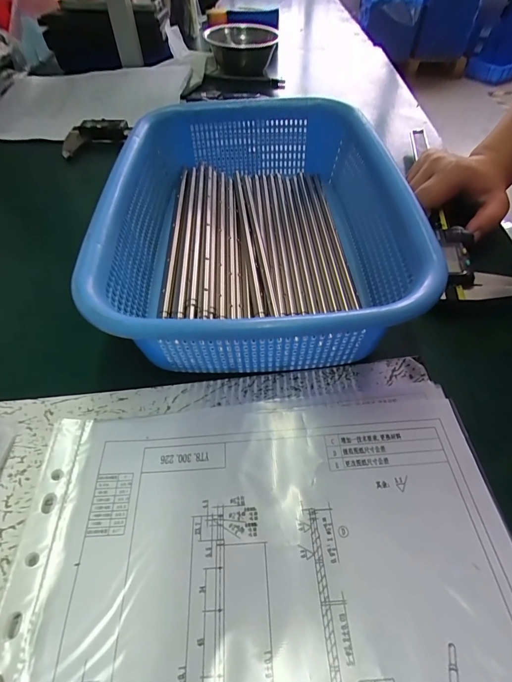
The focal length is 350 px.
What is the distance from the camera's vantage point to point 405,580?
0.16 m

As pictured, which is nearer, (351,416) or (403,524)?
(403,524)

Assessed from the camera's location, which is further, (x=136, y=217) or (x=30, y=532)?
(x=136, y=217)

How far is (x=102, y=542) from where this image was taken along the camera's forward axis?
17.2 cm

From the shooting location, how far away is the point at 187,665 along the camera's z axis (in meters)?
0.14

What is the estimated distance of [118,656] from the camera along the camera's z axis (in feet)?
0.48

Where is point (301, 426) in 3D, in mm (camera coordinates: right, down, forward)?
(27, 50, 203)

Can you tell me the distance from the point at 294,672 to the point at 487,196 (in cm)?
35.6

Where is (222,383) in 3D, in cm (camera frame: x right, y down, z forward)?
(-2.2, 2.8, 22.7)

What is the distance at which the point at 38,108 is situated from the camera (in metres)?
0.52

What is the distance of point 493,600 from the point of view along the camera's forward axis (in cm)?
15.1

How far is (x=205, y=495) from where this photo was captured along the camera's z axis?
18.5cm

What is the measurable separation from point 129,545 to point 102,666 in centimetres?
4.4

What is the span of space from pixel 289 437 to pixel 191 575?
8.3cm

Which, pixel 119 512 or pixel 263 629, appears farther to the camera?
pixel 119 512

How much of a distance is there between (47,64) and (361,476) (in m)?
0.78

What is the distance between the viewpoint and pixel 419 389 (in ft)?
0.70

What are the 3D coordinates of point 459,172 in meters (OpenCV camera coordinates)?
(0.171, -0.141, 0.290)

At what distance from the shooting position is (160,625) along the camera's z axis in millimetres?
153

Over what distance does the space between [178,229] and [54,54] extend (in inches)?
19.75

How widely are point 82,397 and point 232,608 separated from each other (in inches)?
5.92

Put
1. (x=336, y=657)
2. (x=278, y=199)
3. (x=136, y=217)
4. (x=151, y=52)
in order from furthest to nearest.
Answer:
(x=151, y=52) → (x=278, y=199) → (x=136, y=217) → (x=336, y=657)

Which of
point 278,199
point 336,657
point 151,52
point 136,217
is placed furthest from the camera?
point 151,52
